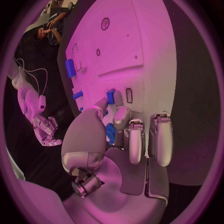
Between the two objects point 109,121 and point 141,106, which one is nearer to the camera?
point 141,106

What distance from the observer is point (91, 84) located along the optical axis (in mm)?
182

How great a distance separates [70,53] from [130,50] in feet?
0.805

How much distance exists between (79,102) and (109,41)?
0.260m

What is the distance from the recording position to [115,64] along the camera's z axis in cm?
10.8

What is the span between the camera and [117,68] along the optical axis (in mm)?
109

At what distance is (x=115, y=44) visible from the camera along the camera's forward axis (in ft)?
0.292

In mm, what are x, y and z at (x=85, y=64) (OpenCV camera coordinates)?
(-79, -110, 153)

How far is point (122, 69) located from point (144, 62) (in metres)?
0.043

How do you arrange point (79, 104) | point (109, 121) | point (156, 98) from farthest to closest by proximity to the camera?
point (79, 104), point (109, 121), point (156, 98)

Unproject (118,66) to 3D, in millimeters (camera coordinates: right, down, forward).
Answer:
(10, -67, 106)

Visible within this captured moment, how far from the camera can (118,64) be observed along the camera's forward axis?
104 mm

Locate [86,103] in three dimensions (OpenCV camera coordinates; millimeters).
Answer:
(-108, -28, 248)

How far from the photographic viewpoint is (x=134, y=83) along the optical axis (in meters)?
0.107

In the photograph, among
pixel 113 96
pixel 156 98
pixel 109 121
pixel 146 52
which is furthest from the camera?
pixel 109 121

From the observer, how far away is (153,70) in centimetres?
8.0

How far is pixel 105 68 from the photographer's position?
0.124 meters

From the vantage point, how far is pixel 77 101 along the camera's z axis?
0.293 metres

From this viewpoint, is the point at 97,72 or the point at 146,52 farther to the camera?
the point at 97,72

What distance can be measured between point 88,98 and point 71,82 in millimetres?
167

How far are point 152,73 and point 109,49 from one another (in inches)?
3.28

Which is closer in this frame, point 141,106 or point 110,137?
point 141,106

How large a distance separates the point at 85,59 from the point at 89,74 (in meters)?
0.036
